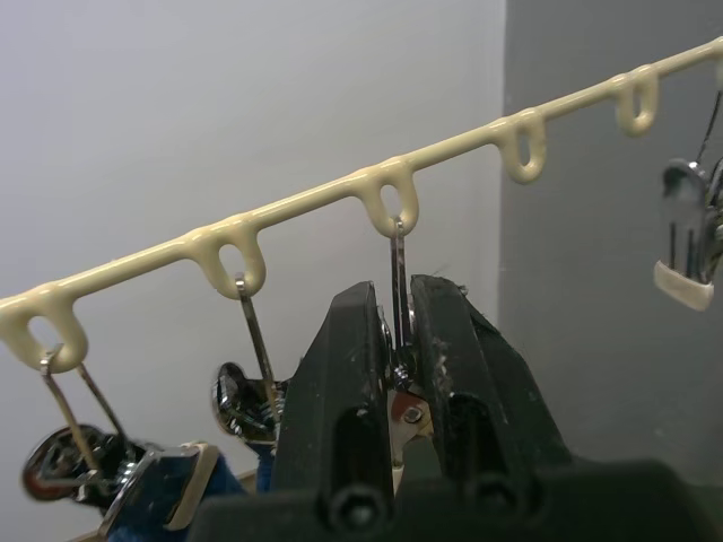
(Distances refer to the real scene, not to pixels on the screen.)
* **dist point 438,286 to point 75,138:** 75.3 cm
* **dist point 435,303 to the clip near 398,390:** 2.2 cm
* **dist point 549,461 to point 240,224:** 8.7 cm
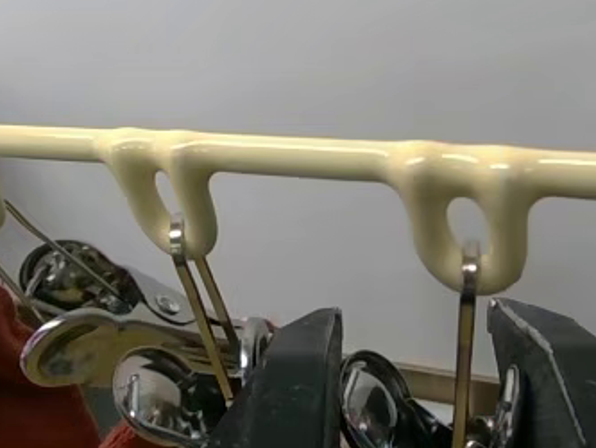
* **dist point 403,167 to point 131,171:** 4.3 cm
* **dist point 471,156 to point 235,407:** 4.3 cm
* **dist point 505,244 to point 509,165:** 1.2 cm
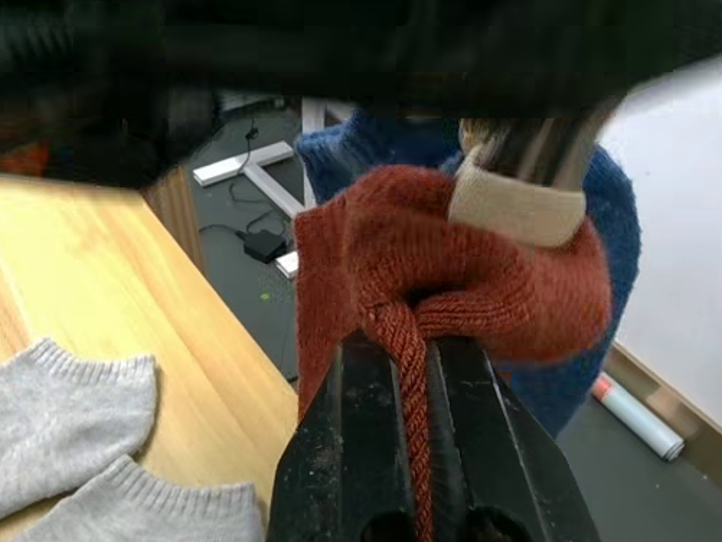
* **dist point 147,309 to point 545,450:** 30.1 cm
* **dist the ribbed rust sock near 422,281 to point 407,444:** 2.6 cm
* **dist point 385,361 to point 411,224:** 2.4 cm
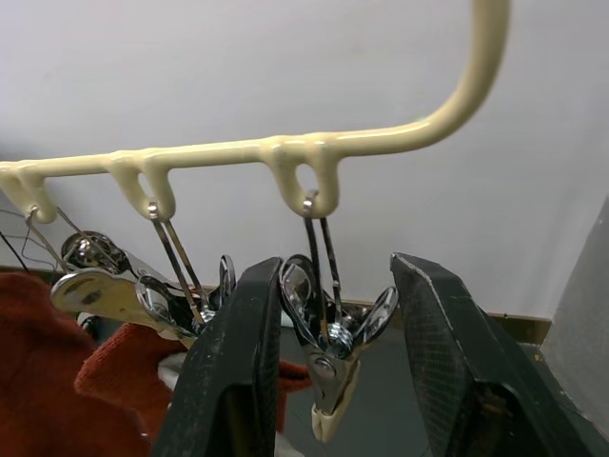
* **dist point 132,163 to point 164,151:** 1.1 cm
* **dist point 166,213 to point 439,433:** 9.9 cm
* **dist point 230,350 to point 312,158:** 5.3 cm
